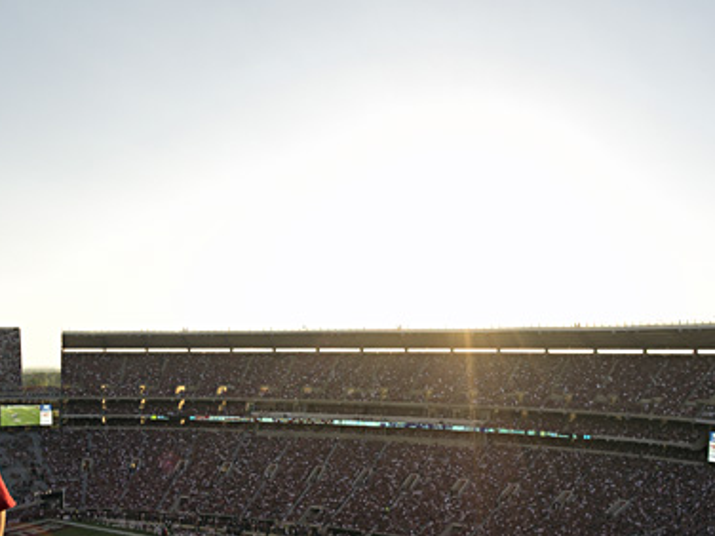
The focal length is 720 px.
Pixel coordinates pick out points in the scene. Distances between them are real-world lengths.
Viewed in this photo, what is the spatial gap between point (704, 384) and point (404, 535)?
71.2ft

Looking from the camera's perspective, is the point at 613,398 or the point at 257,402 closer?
the point at 613,398

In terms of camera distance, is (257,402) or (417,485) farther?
(257,402)

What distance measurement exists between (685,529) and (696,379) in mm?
15882

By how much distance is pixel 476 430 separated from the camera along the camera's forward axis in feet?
159

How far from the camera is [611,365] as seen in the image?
5104cm

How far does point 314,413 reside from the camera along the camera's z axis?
54259 millimetres

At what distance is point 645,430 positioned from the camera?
43340mm

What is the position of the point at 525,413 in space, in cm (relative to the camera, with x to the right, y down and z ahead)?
(1060, 1001, 4808)

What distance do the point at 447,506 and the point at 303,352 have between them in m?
23.2

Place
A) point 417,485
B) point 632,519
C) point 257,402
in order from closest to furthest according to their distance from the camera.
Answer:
point 632,519 < point 417,485 < point 257,402

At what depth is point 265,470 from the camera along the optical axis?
159 feet

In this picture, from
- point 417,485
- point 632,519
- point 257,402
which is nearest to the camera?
point 632,519

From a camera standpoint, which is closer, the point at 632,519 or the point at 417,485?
the point at 632,519

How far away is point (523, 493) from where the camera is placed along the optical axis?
4164 centimetres

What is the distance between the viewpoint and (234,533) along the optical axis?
134 ft

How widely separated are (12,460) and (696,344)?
4972 cm

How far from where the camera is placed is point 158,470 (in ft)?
165

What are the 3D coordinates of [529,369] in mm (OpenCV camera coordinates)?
(11836, 7881, 53269)

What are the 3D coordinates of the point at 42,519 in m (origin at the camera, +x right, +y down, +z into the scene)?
(-21.49, 17.15, 43.90)

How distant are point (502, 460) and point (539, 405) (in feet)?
16.1

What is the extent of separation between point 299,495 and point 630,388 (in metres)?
22.2

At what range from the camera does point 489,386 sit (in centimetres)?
5287
